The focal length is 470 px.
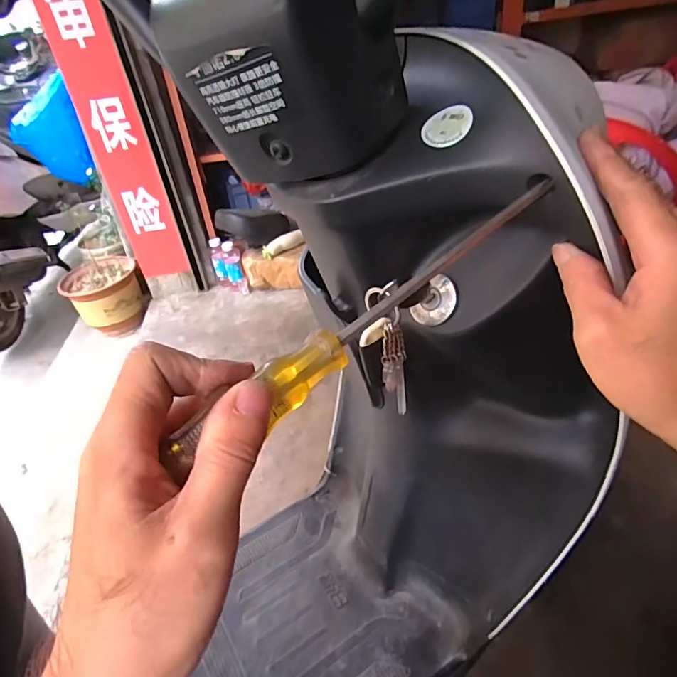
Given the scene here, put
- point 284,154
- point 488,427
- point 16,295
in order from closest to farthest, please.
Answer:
1. point 284,154
2. point 488,427
3. point 16,295

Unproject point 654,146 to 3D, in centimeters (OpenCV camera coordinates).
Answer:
(91.9, -55.7, 135.5)

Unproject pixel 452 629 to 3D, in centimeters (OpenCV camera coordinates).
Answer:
(14.1, 36.0, 57.6)

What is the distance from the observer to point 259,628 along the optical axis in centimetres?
59.3

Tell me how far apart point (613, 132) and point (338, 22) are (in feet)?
4.615

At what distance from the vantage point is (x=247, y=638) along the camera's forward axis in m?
0.585

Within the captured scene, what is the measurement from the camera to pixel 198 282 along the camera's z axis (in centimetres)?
195.9

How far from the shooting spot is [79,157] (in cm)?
198.7

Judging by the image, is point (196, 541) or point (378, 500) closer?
point (196, 541)

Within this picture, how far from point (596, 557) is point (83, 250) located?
2176mm

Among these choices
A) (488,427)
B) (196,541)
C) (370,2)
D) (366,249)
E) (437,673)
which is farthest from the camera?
(437,673)

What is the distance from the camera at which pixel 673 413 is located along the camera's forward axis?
8.55 inches

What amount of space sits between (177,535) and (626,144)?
1608 mm

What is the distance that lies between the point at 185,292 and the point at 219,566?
6.308 feet

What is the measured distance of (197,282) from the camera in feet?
6.438

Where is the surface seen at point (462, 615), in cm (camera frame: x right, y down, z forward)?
(15.4, 34.4, 57.9)

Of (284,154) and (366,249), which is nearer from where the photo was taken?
(284,154)

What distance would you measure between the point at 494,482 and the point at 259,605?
363mm

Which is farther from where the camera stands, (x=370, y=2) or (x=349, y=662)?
(x=349, y=662)

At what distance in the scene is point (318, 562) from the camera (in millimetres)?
668

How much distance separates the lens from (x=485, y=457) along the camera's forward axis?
18.31 inches

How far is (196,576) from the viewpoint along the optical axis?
155 mm

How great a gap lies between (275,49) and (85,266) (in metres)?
2.053
